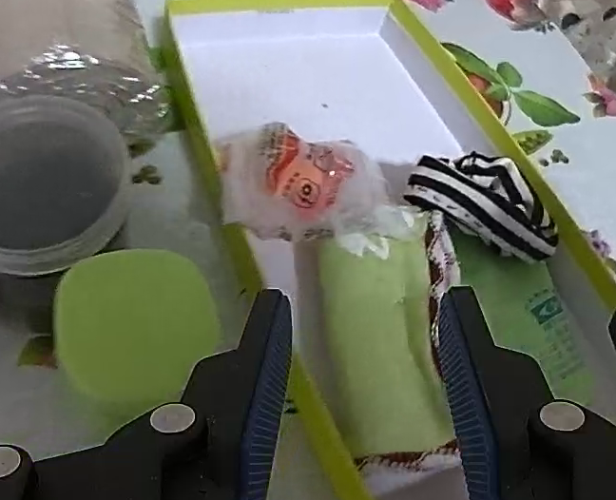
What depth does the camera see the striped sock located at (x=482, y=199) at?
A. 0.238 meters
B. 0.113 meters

A

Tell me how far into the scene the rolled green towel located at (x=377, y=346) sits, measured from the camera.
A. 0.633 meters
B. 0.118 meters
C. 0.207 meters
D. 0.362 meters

C

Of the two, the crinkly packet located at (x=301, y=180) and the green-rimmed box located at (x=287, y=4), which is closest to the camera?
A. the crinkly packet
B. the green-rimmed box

A

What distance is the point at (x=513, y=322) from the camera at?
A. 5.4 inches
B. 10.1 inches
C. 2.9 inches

B

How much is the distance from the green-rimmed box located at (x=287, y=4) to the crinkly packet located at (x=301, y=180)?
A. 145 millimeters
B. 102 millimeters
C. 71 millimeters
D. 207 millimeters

A

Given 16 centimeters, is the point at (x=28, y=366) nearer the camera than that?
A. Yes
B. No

B

